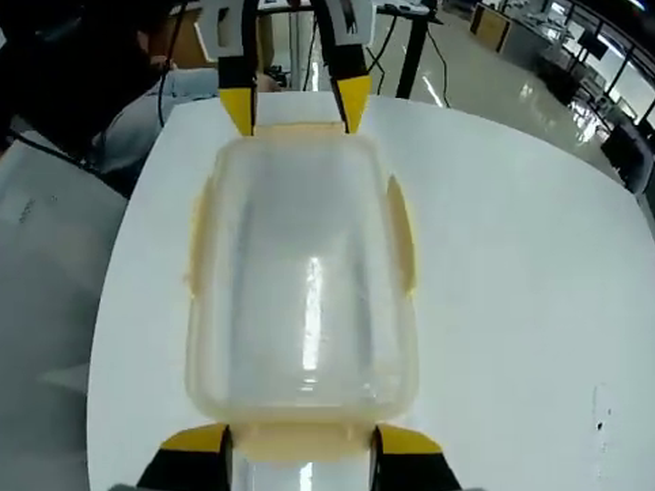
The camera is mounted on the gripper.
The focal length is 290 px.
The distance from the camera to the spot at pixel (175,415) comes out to 7 inches.
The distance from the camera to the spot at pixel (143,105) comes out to 24 inches.
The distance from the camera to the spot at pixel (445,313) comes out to 9 inches.
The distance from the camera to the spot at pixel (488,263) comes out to 11 inches.
